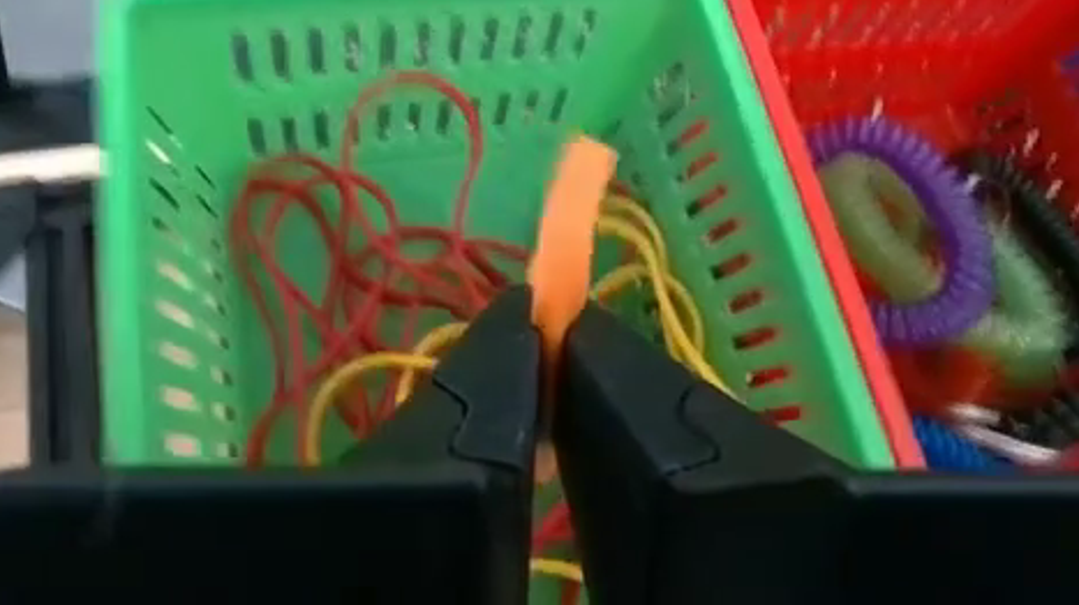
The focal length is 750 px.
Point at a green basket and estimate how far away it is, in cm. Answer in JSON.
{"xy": [421, 213], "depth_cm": 17.5}
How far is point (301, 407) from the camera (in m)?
0.154
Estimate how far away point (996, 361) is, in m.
0.157
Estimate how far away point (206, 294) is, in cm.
14.1
